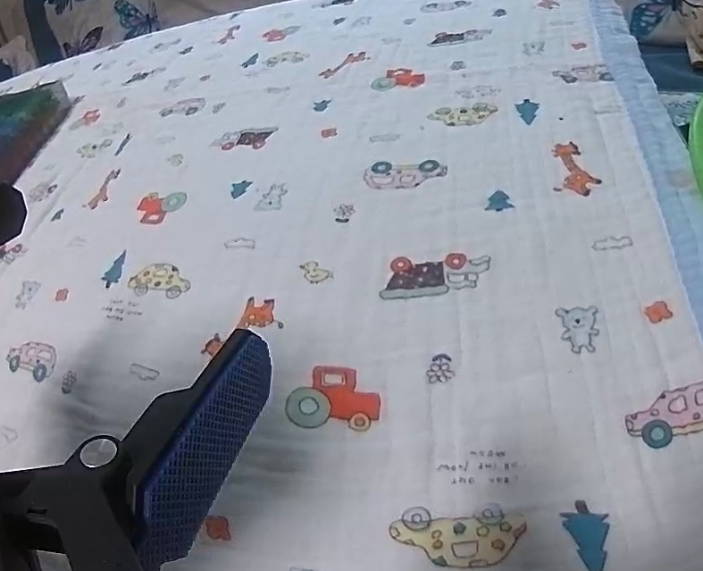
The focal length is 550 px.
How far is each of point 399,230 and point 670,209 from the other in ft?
0.509

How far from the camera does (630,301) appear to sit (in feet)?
0.789

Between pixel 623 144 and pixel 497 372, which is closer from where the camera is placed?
pixel 497 372

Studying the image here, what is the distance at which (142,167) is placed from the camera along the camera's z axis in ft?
1.473

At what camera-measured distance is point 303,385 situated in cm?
26.4

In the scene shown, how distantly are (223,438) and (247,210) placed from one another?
28.0cm

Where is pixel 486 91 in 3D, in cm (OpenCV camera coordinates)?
(10.0, -14.7, 39.1)

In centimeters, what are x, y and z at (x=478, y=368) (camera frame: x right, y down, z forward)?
(5.6, 3.8, 24.4)

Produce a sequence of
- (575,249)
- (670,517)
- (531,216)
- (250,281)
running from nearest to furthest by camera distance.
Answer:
(670,517), (575,249), (531,216), (250,281)

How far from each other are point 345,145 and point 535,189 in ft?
0.484

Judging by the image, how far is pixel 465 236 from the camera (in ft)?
0.980

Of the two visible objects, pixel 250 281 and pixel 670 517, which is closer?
pixel 670 517

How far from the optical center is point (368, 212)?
33.3 cm

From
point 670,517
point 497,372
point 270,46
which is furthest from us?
point 270,46

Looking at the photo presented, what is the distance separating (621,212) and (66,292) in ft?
1.217

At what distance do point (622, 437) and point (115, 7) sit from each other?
1571 millimetres

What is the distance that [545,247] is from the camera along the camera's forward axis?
0.277 meters

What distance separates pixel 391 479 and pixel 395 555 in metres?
0.034

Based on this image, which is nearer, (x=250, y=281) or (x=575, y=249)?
(x=575, y=249)

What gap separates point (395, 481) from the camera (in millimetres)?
221

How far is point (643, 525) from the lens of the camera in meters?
0.175

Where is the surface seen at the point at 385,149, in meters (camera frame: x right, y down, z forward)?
(0.022, -0.093, 0.372)

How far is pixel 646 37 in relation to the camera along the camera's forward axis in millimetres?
916
